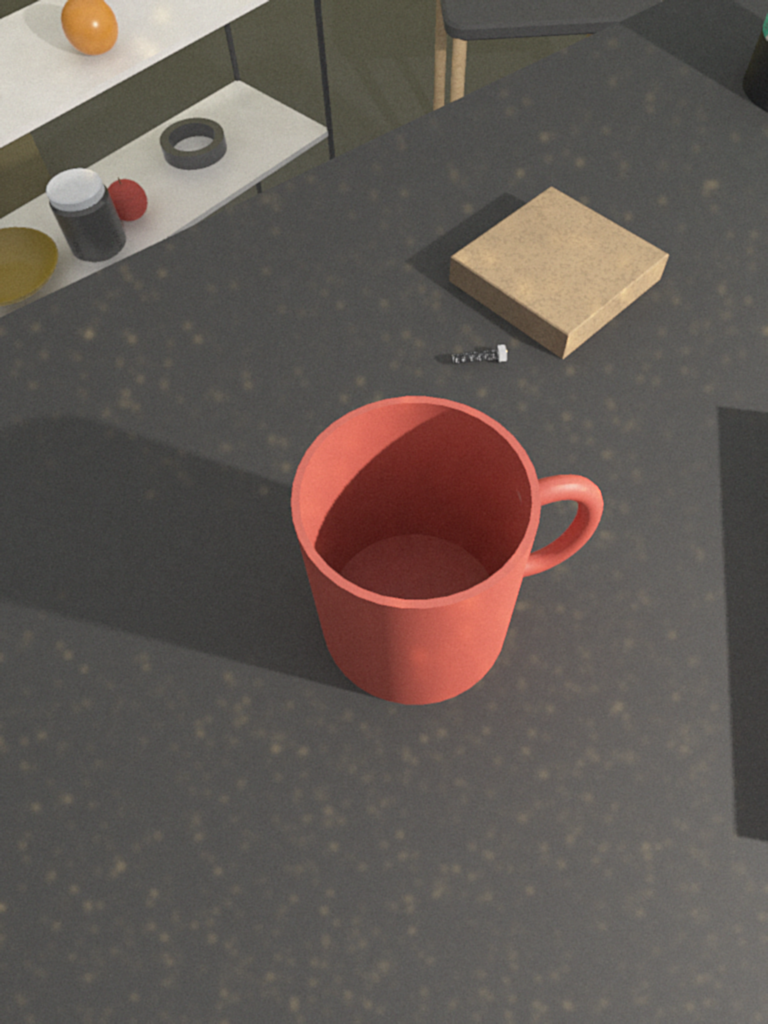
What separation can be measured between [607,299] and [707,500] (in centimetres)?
13.3

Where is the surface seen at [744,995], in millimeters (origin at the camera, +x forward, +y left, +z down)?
(283, -136, 182)

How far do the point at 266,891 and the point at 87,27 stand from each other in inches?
39.73

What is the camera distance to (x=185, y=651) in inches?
14.13

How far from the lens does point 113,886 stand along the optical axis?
308 mm

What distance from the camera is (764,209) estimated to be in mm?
507

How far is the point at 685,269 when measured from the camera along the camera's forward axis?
0.480 m

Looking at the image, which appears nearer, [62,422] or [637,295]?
[62,422]

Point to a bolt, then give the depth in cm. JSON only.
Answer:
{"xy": [482, 356], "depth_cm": 43.9}

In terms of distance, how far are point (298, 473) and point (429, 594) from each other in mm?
117

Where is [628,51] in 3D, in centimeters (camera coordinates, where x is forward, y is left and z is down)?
(60.9, -19.8, -37.4)

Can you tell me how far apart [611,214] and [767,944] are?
1.407 feet

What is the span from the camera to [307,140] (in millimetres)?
1252

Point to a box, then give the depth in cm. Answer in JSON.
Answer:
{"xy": [557, 270], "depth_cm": 45.4}

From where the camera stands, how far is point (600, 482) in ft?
1.313

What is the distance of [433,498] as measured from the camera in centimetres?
35.1

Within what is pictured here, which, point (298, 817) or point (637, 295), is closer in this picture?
point (298, 817)

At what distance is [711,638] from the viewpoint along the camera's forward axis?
0.354 meters

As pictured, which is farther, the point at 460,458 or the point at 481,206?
the point at 481,206
